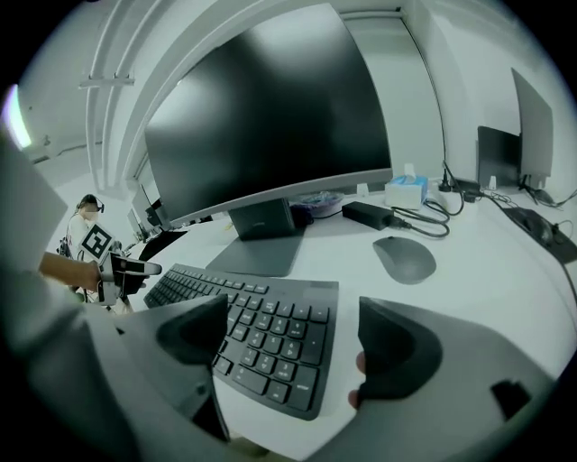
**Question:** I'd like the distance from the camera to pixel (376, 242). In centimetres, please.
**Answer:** 20.9 centimetres.

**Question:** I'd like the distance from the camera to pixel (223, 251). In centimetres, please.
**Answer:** 34.2 centimetres.

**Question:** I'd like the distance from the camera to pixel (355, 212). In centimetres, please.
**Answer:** 30.9 centimetres.

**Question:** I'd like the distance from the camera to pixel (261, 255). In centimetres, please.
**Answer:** 27.3 centimetres.

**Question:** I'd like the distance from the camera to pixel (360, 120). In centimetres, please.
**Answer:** 13.1 centimetres.

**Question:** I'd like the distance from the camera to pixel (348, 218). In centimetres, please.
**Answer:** 34.1 centimetres.

